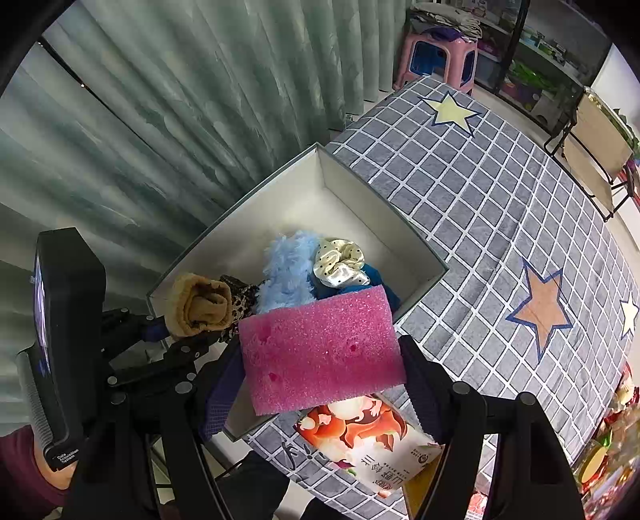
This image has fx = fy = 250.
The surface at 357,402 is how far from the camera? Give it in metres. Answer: roughly 0.225 metres
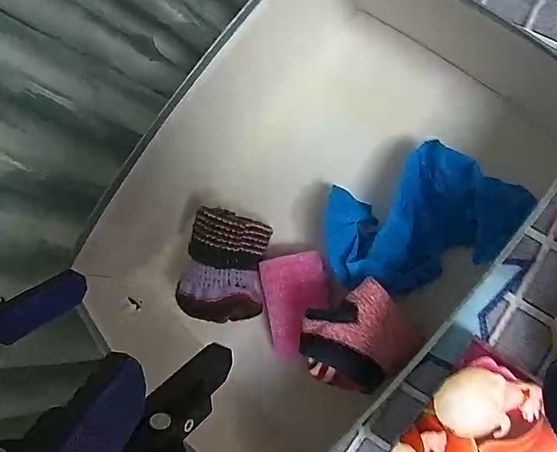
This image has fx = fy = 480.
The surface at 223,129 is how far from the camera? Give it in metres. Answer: roughly 0.332 metres
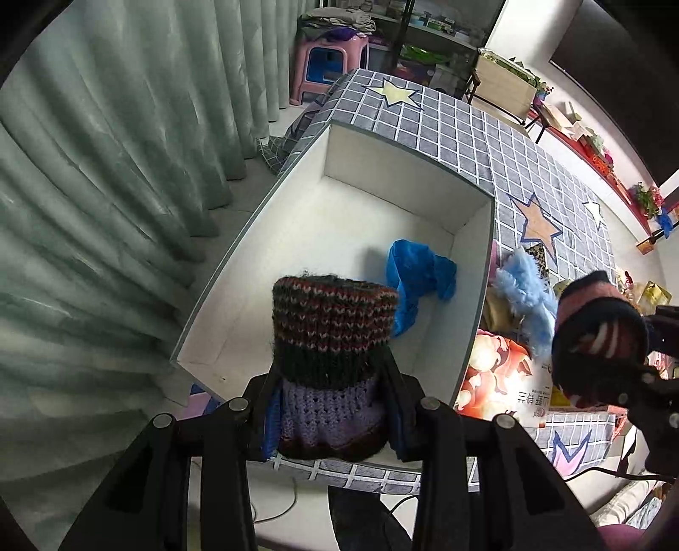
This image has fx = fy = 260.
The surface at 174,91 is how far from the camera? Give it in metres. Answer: roughly 0.400 metres
